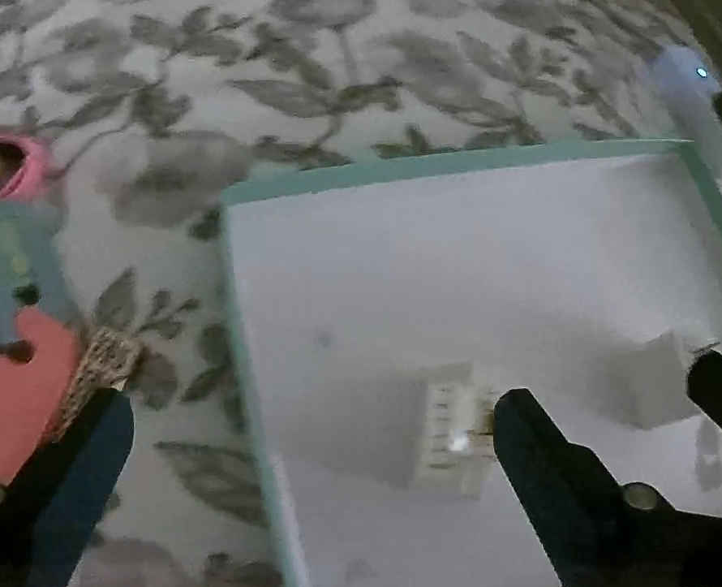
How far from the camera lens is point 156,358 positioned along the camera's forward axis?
0.637 feet

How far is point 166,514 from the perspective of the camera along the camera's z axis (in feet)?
0.56

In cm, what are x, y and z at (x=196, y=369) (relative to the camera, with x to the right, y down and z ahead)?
(-6.7, 3.2, 19.6)

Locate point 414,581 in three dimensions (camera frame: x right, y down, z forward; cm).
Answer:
(2.4, 11.6, 17.7)

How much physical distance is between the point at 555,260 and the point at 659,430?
106 mm

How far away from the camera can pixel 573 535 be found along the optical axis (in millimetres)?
76

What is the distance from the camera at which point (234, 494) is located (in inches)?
7.10

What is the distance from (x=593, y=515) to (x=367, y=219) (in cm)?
17.7

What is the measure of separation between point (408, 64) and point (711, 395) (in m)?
0.24

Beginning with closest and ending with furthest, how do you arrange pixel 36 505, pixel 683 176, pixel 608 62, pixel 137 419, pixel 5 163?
pixel 36 505, pixel 137 419, pixel 5 163, pixel 683 176, pixel 608 62

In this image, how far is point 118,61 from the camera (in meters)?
0.25

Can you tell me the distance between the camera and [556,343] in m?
0.22

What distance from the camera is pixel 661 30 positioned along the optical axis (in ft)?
1.23

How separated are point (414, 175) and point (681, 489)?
0.22 m

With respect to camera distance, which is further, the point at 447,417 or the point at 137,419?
the point at 137,419

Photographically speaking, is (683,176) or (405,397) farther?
(683,176)

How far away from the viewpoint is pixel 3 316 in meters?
0.16

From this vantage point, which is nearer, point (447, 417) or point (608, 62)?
point (447, 417)

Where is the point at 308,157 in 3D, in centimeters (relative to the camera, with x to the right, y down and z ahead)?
(-2.6, -6.8, 24.2)

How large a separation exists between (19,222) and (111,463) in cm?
15.1

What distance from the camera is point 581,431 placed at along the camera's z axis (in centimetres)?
21.1

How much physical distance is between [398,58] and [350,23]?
0.04m

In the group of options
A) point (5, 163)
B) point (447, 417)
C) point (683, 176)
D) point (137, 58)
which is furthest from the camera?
point (683, 176)
